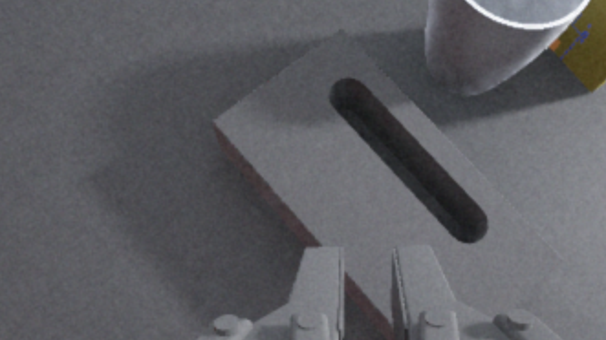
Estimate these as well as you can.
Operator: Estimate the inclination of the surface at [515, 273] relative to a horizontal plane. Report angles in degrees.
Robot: 0 degrees
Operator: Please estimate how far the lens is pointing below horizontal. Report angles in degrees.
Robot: 70 degrees
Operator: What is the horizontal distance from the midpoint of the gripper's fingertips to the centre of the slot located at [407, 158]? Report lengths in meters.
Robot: 0.05 m
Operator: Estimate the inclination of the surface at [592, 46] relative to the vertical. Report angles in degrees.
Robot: 0 degrees
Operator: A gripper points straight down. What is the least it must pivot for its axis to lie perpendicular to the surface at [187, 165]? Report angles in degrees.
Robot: 0 degrees
